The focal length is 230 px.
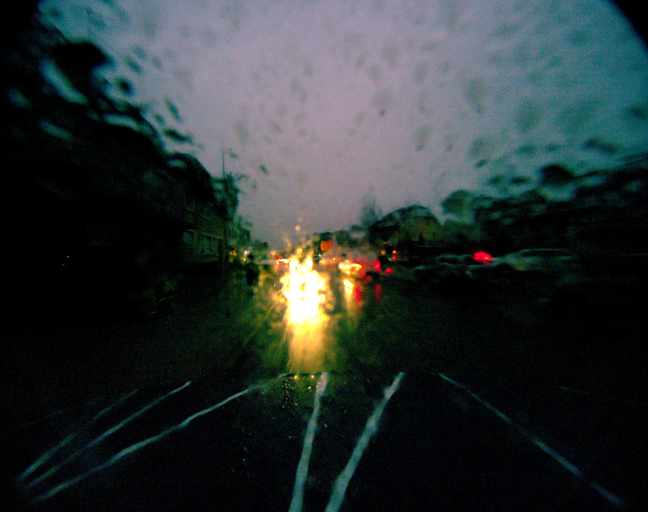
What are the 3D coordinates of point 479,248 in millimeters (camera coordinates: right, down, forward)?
(18760, -1275, 27705)

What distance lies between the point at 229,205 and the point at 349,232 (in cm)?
6693

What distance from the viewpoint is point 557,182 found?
98.3 ft

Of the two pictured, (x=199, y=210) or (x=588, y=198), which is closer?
(x=199, y=210)

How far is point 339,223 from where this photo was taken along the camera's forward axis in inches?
1507

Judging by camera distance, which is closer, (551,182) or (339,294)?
(339,294)

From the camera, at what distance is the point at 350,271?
49.6ft

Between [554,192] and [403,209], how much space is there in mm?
24332

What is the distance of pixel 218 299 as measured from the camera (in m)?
8.69

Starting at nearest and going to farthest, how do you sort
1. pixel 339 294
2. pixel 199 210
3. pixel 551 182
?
pixel 339 294, pixel 199 210, pixel 551 182

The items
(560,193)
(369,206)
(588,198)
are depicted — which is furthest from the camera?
(560,193)

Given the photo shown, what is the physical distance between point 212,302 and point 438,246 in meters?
42.6

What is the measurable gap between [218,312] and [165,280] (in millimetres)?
1771

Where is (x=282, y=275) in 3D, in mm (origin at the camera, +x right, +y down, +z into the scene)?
(-3737, 1486, 19780)

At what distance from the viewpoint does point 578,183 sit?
27.0m

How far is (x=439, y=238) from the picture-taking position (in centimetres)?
4764

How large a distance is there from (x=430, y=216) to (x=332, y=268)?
25.7 meters

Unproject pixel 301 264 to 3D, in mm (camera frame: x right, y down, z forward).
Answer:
(-2192, 510, 20904)

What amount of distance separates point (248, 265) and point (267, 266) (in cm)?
570

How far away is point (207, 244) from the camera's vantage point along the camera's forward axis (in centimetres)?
2000

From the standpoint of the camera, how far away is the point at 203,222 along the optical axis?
1858 centimetres

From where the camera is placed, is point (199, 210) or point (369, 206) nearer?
point (199, 210)

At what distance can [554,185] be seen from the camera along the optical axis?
30.0m
